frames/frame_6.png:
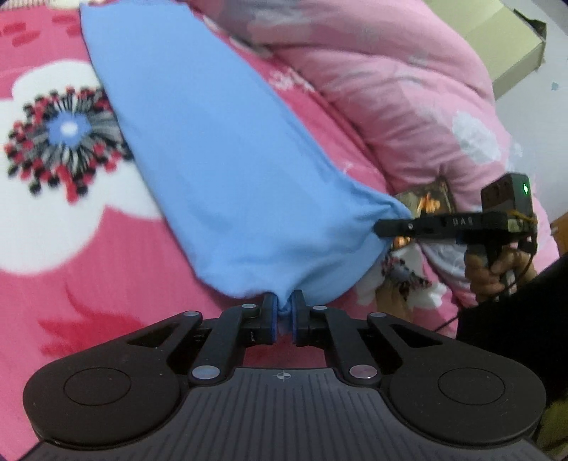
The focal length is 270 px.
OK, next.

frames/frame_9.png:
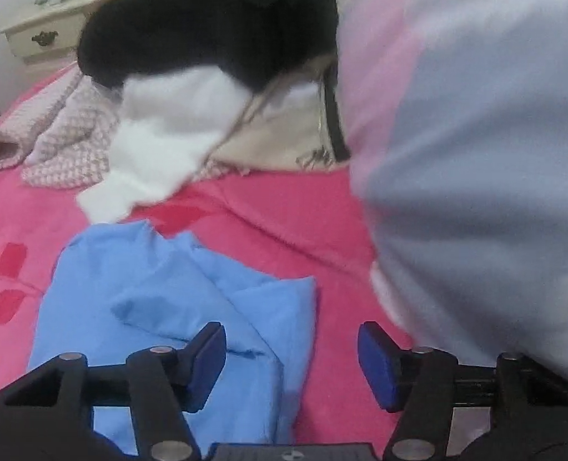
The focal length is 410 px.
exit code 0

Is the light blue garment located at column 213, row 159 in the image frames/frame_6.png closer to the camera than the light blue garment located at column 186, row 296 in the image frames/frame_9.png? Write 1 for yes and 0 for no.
1

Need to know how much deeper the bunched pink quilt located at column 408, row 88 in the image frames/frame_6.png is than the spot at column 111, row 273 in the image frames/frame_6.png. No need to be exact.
22 centimetres.

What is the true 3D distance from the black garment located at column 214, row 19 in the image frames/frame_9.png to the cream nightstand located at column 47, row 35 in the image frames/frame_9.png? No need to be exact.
109 centimetres.

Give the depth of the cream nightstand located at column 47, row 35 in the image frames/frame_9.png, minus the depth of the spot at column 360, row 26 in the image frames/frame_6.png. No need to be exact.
74 centimetres.

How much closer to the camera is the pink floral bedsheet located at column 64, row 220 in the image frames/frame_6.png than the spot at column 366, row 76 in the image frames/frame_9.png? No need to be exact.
8 centimetres.

